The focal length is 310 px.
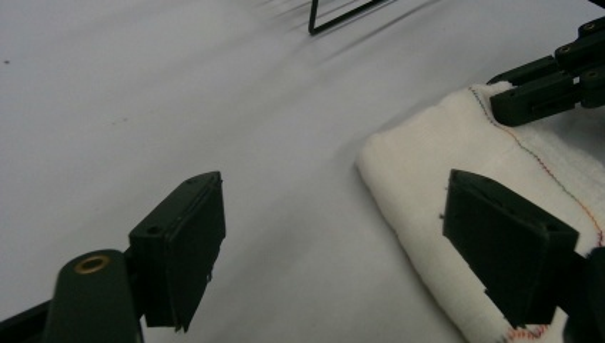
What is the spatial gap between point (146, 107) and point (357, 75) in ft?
0.46

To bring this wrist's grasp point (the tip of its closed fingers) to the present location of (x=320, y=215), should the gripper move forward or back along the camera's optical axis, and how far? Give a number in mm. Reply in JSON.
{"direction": "forward", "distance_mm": 48}

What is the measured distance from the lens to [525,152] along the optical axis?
0.18m

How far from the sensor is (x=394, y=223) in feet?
0.52

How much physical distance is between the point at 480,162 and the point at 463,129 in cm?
2.2

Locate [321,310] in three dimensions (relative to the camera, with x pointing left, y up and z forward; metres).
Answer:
(-0.008, -0.062, 0.138)

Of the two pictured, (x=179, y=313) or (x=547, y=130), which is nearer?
(x=179, y=313)

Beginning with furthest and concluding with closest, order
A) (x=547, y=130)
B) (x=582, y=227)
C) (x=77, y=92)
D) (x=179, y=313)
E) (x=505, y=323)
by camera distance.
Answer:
(x=547, y=130) → (x=77, y=92) → (x=582, y=227) → (x=505, y=323) → (x=179, y=313)

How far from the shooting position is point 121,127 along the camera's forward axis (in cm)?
17.2

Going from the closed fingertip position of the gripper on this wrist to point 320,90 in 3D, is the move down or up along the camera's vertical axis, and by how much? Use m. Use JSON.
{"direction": "up", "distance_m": 0.061}

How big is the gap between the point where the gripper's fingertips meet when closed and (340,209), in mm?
53

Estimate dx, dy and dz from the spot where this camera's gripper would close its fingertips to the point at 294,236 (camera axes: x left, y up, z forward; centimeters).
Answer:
(1.4, -2.5, 4.0)

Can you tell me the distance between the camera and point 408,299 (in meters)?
0.14

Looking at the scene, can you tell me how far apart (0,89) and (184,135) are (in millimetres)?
108

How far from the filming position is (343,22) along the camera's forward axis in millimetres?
250

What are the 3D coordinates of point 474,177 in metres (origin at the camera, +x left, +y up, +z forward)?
(-0.050, -0.002, 0.089)

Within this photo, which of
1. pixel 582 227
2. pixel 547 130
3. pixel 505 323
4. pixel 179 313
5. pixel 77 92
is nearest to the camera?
pixel 179 313

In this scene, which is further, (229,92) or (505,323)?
(229,92)

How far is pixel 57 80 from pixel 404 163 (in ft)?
0.68

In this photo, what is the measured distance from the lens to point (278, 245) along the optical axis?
0.493ft

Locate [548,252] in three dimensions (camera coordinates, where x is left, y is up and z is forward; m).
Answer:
(-0.051, -0.017, 0.064)

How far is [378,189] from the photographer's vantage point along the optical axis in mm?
162

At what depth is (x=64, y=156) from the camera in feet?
0.52

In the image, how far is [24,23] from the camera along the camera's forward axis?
203 mm

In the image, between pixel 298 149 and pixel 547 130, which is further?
pixel 547 130

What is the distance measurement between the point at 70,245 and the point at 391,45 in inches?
9.54

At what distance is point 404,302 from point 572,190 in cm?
12.0
